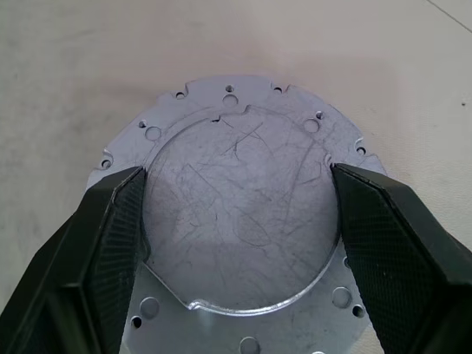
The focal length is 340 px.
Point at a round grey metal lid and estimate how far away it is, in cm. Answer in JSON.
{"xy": [235, 150], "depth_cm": 10.1}
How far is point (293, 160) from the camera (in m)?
0.10
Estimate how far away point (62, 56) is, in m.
0.17
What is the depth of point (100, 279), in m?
0.06
